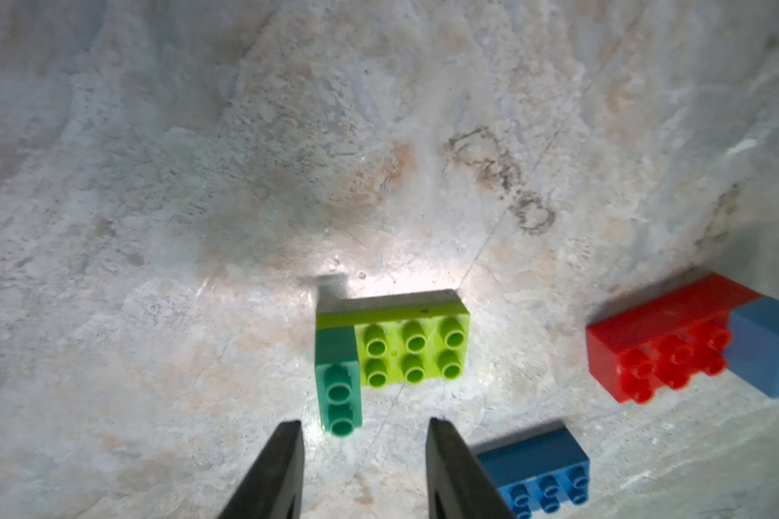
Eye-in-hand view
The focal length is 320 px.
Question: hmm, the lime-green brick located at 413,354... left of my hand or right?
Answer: right

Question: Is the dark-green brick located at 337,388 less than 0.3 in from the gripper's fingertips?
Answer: no

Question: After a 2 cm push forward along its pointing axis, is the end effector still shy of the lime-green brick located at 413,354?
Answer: yes

